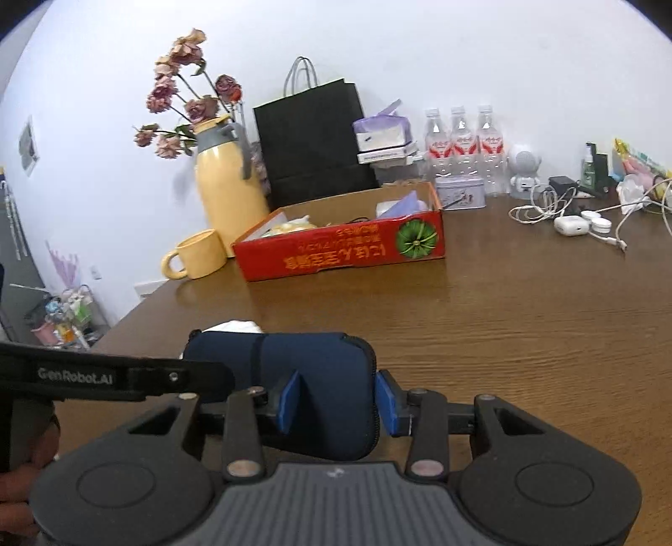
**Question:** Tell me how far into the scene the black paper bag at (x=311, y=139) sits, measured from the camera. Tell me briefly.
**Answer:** It's 636 mm away.

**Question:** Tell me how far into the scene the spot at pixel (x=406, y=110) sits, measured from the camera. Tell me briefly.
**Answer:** It's 629 mm away.

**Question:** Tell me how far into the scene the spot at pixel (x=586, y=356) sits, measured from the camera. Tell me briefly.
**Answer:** It's 204 mm away.

